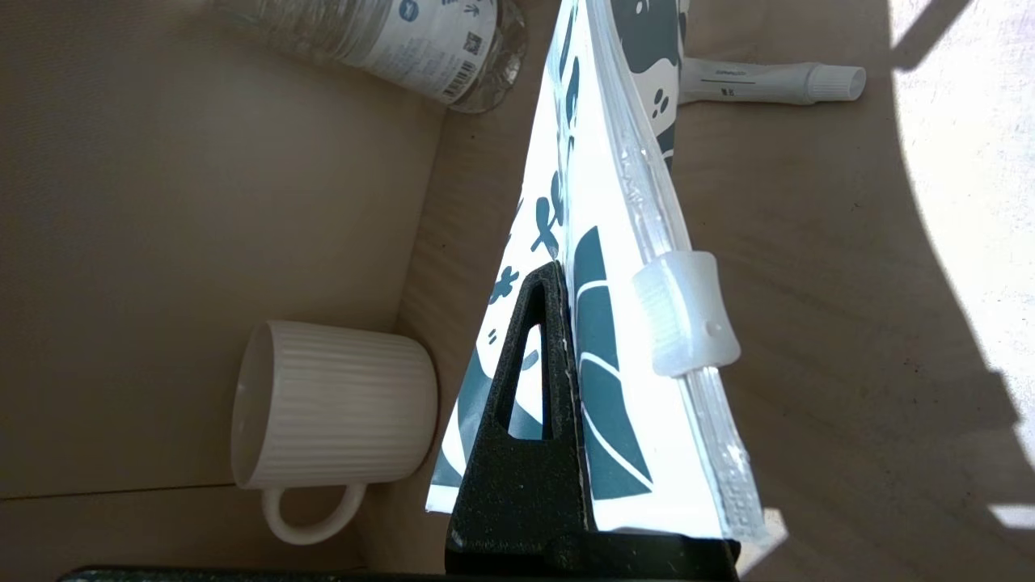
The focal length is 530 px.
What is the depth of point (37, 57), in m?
0.250
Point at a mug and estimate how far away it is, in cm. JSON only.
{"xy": [335, 401], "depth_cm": 27.1}
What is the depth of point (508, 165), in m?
0.291
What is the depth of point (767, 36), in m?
0.178
